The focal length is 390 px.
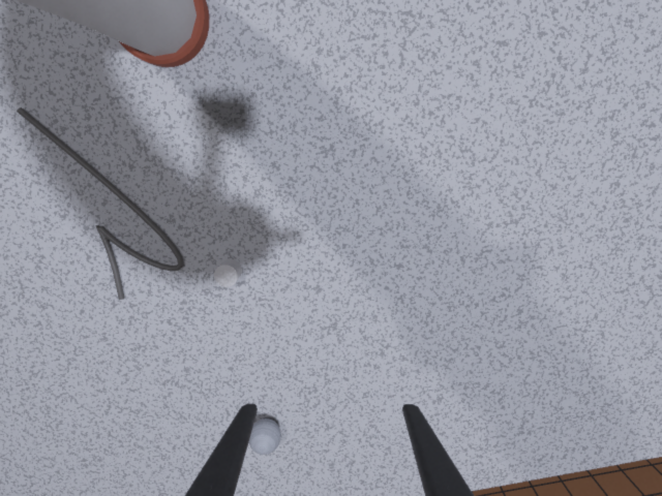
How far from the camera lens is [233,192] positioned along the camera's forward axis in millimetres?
419

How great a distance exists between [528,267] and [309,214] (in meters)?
0.254

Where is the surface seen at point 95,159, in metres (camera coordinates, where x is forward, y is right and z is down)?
(0.409, -0.247, -0.093)

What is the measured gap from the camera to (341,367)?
1.557 feet

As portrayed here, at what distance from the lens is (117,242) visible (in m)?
0.427

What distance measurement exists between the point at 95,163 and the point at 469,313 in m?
0.444

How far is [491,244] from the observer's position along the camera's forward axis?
0.435m

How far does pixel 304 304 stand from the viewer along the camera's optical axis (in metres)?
0.453

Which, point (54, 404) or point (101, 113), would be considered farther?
point (54, 404)

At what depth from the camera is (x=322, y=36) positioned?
0.379 meters

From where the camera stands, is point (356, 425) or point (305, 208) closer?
point (305, 208)

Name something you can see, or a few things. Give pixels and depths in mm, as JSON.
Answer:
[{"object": "cap", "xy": [228, 273], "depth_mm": 419}, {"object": "ball", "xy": [265, 436], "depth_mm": 459}]

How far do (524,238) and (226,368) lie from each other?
1.247ft

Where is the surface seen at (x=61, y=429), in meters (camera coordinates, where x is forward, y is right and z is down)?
(0.496, -0.343, 0.231)

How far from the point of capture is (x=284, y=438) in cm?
50.1

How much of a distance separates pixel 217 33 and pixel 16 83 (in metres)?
0.210

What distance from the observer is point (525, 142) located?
40.6cm
